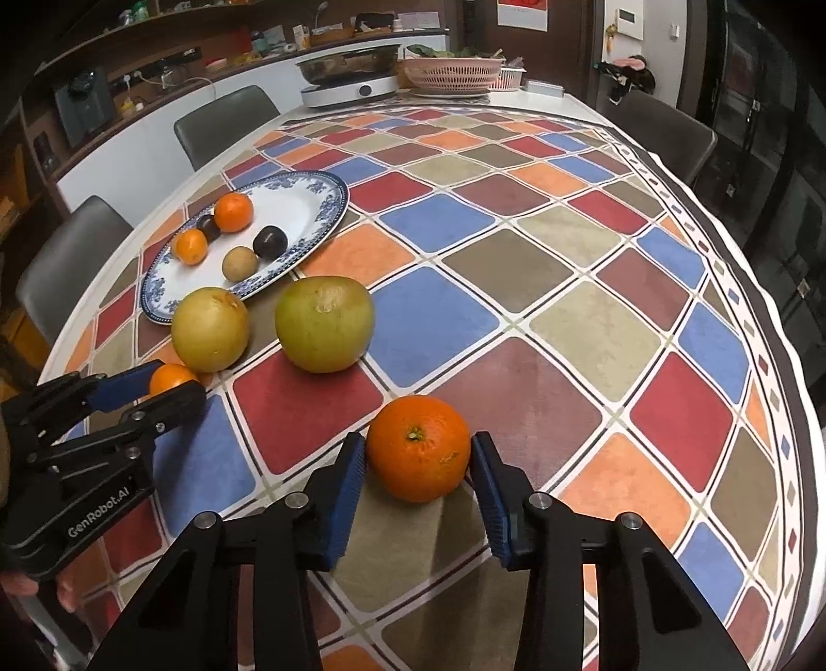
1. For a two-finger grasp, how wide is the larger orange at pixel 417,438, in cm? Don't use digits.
Four centimetres.
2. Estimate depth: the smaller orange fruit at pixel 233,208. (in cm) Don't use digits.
Twenty-three centimetres.
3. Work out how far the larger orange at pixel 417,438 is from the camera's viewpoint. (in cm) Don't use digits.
Eleven centimetres.
